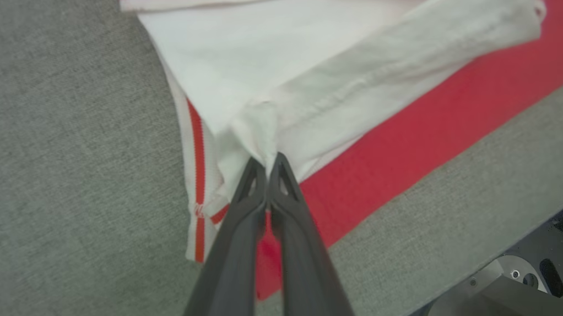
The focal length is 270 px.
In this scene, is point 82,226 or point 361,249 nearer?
point 82,226

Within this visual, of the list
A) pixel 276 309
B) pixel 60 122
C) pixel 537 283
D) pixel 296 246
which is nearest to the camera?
pixel 296 246

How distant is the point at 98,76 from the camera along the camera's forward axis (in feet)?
0.353

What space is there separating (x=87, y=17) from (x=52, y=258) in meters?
0.107

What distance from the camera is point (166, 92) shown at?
0.369ft

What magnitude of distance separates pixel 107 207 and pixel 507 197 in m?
0.199

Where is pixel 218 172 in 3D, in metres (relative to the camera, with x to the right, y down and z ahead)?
(-0.027, 0.006, 0.113)

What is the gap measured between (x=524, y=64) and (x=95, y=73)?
0.677 feet

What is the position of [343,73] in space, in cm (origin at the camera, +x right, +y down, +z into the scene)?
(2.5, -3.4, 11.0)

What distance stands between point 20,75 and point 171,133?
7.1cm

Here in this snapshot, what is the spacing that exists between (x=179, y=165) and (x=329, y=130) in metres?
0.067

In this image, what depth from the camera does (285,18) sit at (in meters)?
0.113

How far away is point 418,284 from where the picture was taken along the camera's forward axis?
147 mm

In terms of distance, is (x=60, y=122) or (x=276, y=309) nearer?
(x=60, y=122)

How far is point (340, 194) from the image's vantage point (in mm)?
128

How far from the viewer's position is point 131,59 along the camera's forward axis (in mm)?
110

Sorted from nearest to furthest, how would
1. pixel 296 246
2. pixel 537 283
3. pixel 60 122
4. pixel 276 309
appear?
pixel 296 246 < pixel 60 122 < pixel 276 309 < pixel 537 283

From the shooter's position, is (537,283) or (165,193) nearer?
(165,193)

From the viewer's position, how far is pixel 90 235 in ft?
0.364

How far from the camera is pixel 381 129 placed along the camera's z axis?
128 mm

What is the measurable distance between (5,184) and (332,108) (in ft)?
0.475

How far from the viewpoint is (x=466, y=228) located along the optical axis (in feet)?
0.485

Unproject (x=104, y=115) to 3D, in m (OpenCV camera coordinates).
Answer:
(-0.076, -0.019, 0.109)
